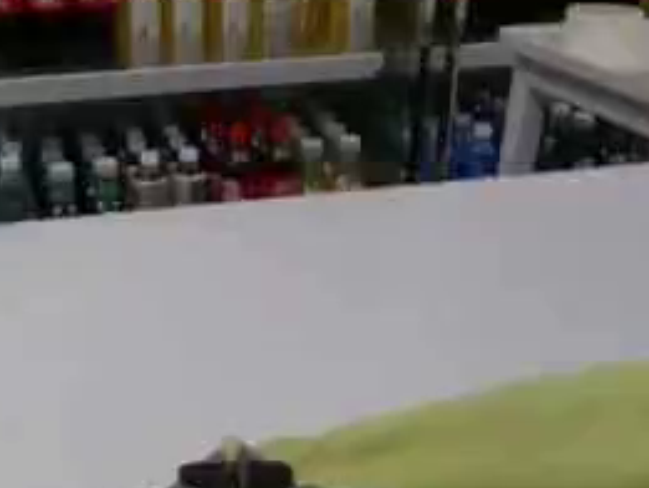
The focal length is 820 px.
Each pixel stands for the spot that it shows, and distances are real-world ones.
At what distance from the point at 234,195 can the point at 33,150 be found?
1.156 feet

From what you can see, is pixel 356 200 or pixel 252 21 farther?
pixel 252 21

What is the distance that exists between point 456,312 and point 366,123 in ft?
3.408

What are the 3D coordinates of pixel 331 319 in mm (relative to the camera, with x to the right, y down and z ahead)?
(3, 43, 475)

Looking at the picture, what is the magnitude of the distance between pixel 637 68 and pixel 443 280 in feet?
2.295

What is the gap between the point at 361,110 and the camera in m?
1.507

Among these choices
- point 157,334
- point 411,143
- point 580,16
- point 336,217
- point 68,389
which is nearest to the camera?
point 68,389

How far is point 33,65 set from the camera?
1.176 metres

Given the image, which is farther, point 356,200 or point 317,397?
point 356,200

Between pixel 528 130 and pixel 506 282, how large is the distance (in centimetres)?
85.8

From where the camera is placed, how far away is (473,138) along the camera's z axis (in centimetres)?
153.8

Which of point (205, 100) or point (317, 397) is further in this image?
point (205, 100)

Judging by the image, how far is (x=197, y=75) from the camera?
1.265 metres

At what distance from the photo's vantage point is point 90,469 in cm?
34.3

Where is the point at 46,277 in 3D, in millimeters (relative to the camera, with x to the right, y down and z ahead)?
(-175, 21, 496)

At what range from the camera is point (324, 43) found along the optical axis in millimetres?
1368

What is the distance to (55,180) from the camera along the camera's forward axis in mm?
1261

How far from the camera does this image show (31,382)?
1.297ft

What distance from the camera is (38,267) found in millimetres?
505

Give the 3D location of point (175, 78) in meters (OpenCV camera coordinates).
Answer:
(-0.230, -0.254, 1.249)

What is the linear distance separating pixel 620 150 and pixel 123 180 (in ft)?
2.997

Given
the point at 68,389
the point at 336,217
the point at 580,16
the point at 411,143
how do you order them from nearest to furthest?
the point at 68,389 < the point at 336,217 < the point at 580,16 < the point at 411,143

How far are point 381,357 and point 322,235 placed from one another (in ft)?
0.490
